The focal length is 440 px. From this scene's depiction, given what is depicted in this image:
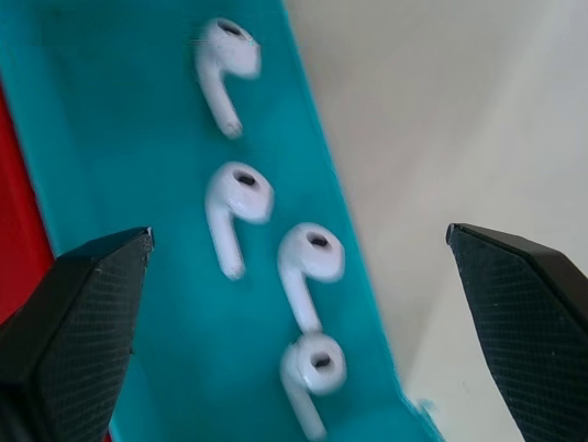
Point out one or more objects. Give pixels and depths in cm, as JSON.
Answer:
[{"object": "earbuds", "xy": [239, 199], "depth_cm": 13.7}]

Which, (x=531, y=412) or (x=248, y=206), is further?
(x=248, y=206)

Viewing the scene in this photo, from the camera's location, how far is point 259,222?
0.158 metres

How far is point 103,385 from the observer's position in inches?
2.87

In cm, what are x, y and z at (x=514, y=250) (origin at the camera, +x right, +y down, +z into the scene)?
(3.9, 0.5, 7.8)

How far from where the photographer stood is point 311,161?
0.163 metres

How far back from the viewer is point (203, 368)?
0.150m

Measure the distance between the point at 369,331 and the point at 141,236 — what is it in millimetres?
97

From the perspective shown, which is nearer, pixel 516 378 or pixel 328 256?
pixel 516 378

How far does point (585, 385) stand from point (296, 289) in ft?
0.325

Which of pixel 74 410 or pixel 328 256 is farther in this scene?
pixel 328 256

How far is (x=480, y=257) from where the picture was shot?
9.1 centimetres

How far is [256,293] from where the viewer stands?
0.514 ft

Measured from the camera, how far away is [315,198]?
0.535 ft

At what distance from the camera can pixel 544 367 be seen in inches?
2.78

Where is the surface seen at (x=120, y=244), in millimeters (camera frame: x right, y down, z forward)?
(-34, 5, 85)

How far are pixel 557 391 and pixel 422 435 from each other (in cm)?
9.7
